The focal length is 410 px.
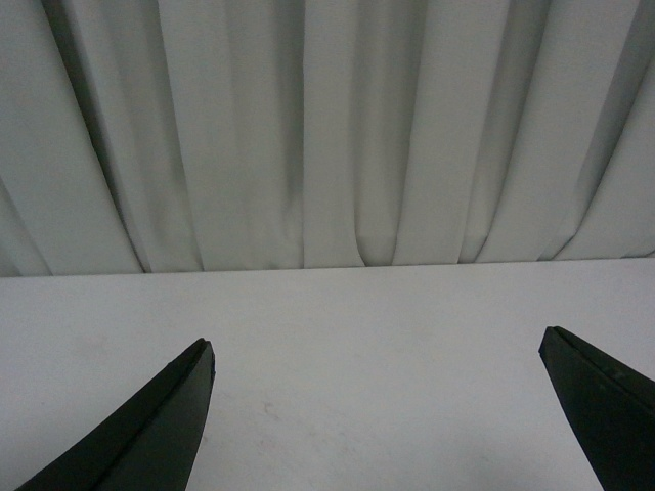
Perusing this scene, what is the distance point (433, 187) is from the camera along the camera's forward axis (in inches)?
20.37

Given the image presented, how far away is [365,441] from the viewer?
368mm

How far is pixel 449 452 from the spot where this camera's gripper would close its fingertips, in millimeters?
317

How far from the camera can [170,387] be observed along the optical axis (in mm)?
80

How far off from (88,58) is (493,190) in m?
0.505

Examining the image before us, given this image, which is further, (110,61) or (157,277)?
(157,277)

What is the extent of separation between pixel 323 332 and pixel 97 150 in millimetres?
363

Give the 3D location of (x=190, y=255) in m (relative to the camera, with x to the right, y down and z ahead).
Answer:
(-0.202, 0.007, 0.599)

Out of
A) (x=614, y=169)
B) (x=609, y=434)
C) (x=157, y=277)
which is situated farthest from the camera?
(x=157, y=277)

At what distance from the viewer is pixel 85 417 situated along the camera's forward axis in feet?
1.300

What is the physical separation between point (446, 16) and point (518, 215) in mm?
277

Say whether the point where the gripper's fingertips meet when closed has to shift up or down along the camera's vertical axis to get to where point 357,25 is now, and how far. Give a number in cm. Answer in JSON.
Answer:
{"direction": "up", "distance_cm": 25.6}

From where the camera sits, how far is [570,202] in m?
0.554

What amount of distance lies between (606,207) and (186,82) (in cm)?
56.0

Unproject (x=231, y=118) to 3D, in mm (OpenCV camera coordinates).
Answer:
(-110, -151, 464)

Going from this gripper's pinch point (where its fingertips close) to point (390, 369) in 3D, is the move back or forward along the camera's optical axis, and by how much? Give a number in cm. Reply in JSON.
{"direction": "forward", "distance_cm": 34.3}

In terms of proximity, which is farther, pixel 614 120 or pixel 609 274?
pixel 609 274

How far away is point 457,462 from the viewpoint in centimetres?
34.9

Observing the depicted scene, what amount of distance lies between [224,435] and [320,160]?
317 millimetres

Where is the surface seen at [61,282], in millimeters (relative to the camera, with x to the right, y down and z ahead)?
(-392, 48, 595)

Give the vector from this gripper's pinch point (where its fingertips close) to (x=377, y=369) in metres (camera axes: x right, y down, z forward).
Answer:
(0.046, 0.108, 0.343)

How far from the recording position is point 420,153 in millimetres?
490

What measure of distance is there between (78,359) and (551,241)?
0.647m

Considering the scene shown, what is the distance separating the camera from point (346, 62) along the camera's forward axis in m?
0.429

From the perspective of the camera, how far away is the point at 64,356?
0.469 metres

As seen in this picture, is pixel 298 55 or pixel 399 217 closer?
pixel 298 55

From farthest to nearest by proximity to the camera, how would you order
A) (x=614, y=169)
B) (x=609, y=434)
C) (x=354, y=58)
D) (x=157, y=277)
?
(x=157, y=277) > (x=614, y=169) > (x=354, y=58) > (x=609, y=434)
